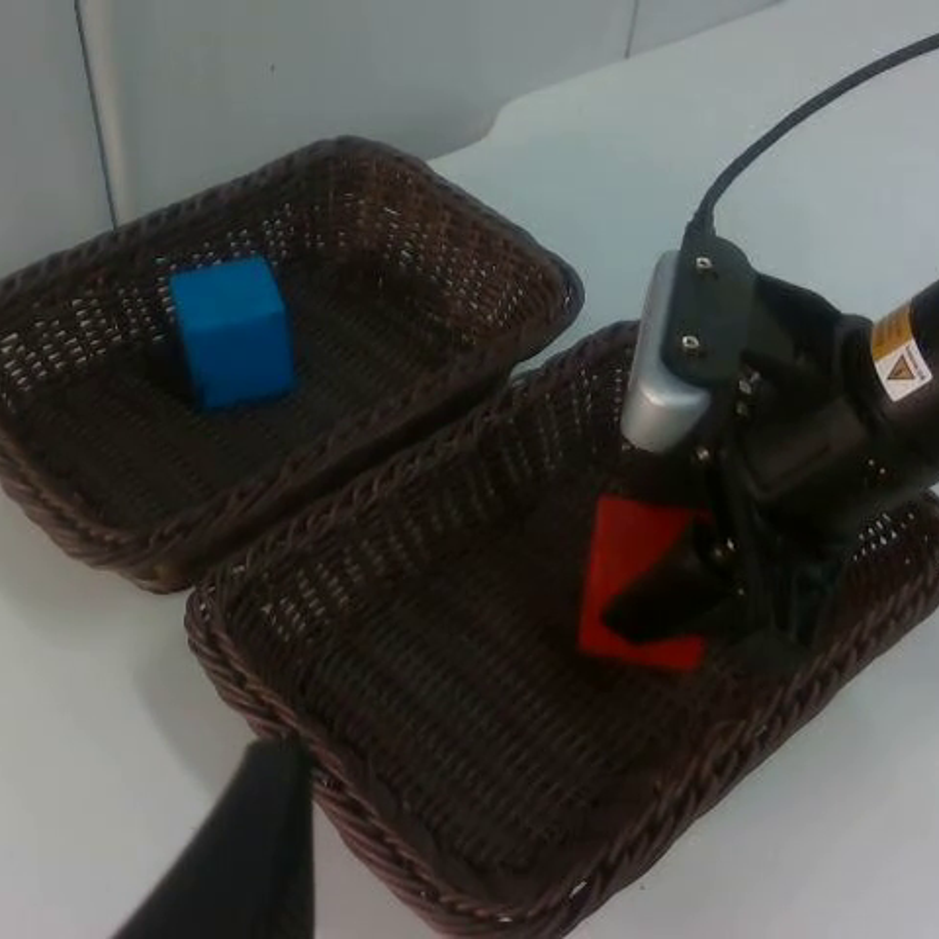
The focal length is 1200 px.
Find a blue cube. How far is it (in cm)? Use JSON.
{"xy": [233, 331], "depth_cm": 57.1}
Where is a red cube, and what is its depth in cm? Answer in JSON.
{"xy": [613, 554], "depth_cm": 49.1}
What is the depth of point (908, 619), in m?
0.478
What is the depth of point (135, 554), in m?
0.477
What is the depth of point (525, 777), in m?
0.479
